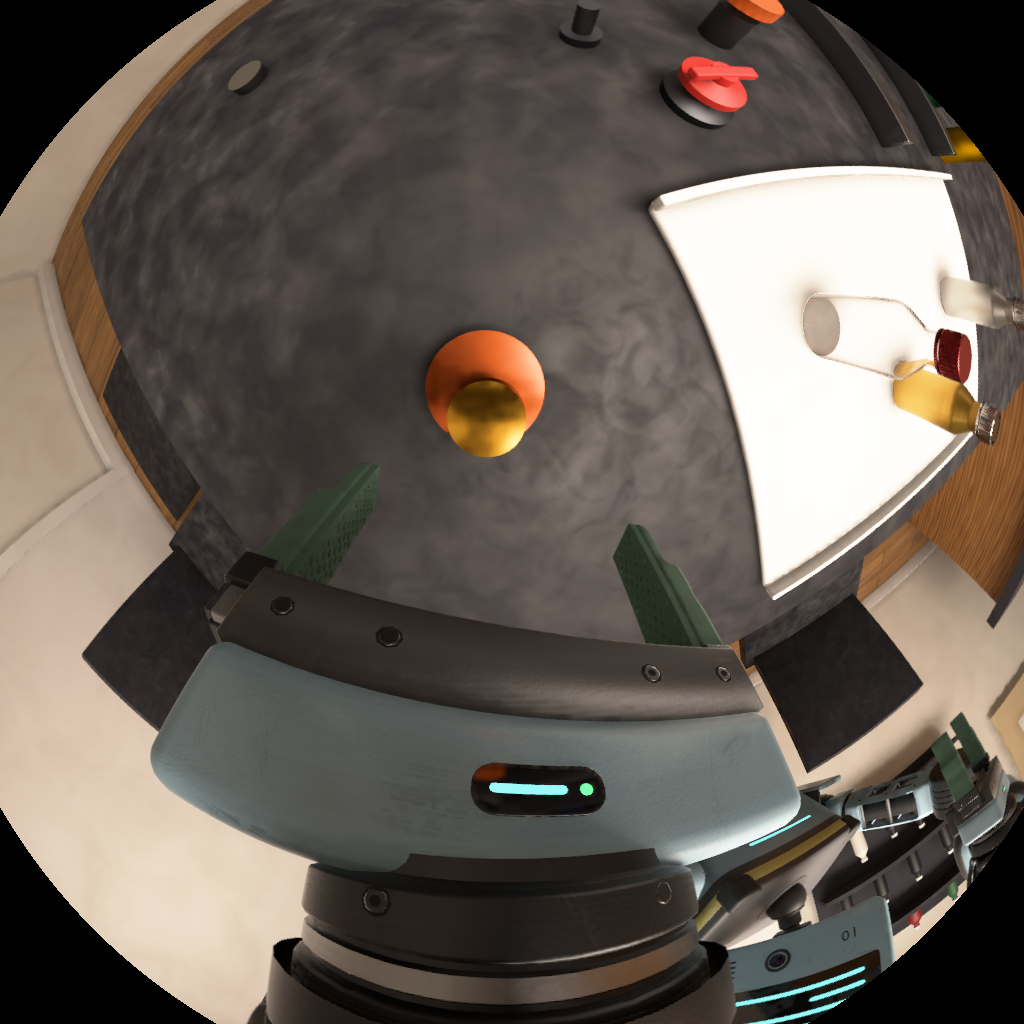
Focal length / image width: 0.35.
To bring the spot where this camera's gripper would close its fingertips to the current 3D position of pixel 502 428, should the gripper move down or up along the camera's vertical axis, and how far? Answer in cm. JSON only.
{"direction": "up", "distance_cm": 5.2}

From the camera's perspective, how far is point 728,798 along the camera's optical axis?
3.7 centimetres

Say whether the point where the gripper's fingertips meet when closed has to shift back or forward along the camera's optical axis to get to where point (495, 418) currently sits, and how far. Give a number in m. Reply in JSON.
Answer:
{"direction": "forward", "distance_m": 0.056}

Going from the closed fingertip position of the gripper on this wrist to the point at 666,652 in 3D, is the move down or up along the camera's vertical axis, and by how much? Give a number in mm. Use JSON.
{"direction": "down", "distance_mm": 30}

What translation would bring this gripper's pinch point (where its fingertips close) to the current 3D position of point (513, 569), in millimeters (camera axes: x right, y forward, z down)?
(5, 156, 49)

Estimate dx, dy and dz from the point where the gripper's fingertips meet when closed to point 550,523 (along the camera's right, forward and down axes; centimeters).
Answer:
(3.5, 13.3, 0.8)

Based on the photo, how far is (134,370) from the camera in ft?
0.645

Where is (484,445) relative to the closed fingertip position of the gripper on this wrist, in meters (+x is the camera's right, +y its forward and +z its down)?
(-0.013, 0.064, -0.042)

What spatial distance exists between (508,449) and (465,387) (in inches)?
1.84

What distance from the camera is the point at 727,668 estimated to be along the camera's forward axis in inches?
2.64

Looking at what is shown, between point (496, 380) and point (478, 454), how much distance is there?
0.155ft

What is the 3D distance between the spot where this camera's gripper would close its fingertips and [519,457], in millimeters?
114

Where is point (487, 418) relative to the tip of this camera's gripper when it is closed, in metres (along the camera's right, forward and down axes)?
(-0.011, 0.056, -0.057)

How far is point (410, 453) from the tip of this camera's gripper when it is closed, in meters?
0.134

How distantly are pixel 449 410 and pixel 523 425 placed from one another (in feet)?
0.149

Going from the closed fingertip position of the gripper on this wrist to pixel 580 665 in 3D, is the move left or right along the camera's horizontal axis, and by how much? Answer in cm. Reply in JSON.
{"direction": "right", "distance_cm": 1.6}

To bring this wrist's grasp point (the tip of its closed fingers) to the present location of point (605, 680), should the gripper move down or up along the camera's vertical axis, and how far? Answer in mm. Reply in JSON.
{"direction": "down", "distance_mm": 30}

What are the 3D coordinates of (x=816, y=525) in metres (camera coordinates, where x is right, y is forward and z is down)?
(0.319, 0.277, 0.014)

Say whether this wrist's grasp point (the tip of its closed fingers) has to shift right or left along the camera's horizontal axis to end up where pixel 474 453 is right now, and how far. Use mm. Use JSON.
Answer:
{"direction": "left", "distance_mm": 20}

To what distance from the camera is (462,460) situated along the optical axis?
0.259 meters
